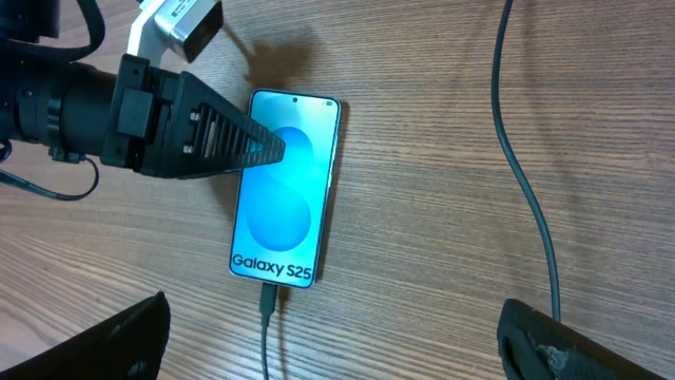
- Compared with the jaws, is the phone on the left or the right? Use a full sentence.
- The phone lies to the gripper's left.
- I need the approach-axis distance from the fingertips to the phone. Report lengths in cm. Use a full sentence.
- Projected onto the approach axis, the distance from the fingertips to the phone comes to 16.6 centimetres.
